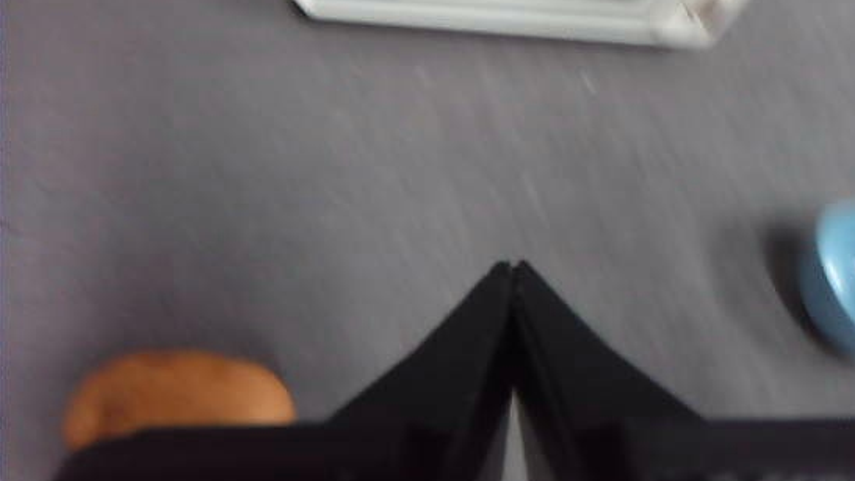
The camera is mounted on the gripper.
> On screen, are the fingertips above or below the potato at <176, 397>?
In the image, the fingertips are above the potato at <176, 397>.
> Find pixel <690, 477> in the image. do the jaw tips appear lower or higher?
The jaw tips are higher in the image.
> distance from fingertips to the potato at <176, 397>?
0.252 m away.
